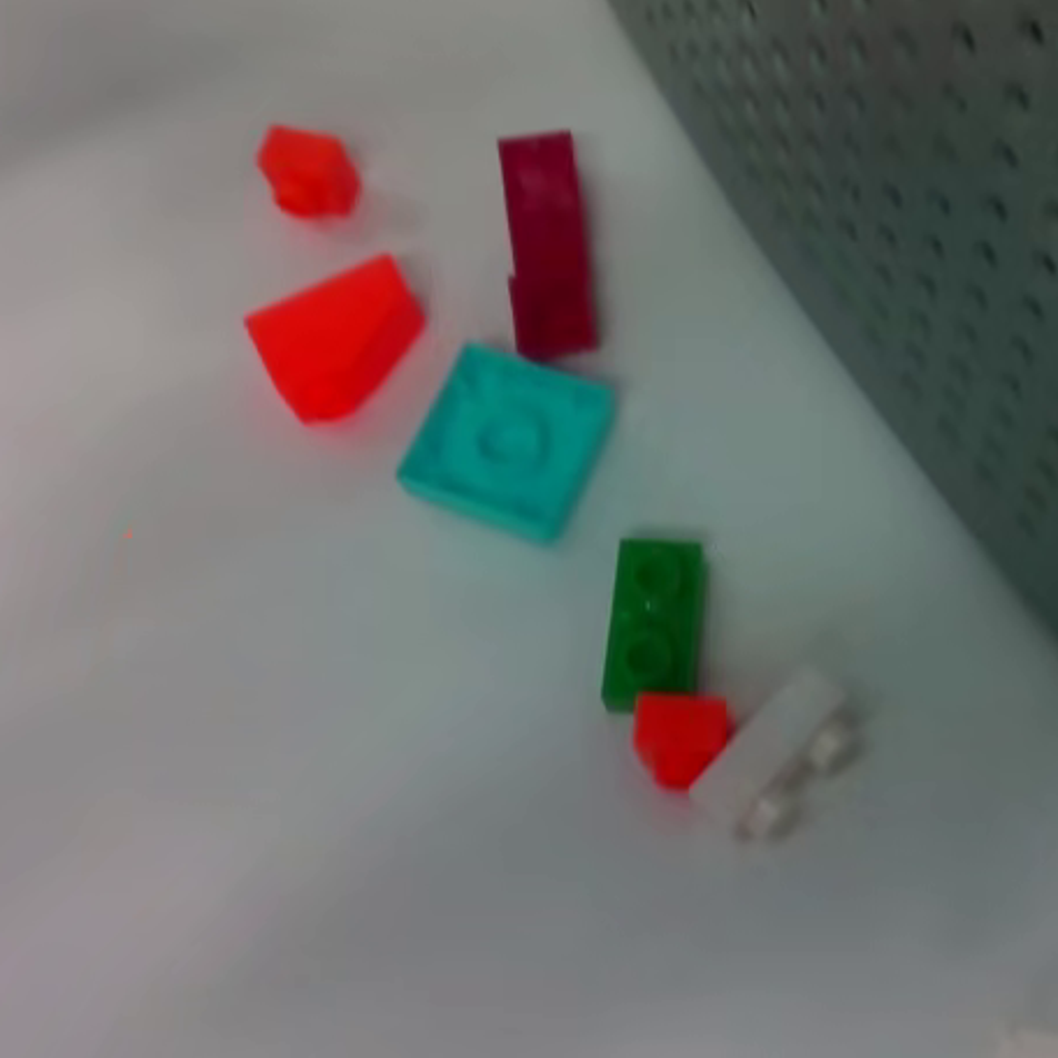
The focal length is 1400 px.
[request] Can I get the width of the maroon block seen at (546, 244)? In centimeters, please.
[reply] 1.6
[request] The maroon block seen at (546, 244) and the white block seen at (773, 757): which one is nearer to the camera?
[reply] white block
